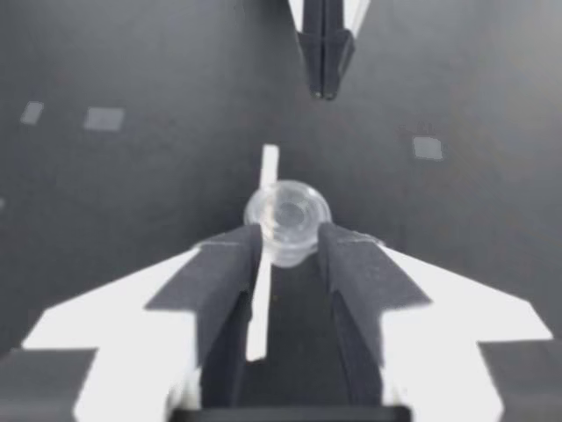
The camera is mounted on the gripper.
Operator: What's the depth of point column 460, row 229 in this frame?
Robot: It's 342 mm away.
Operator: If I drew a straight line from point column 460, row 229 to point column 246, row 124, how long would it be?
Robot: 155 mm
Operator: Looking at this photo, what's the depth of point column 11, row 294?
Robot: Maybe 290 mm.
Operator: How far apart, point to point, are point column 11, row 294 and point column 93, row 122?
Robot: Looks like 127 mm.
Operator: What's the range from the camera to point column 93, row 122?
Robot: 366 mm from the camera.
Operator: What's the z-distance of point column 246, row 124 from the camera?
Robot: Close to 378 mm.
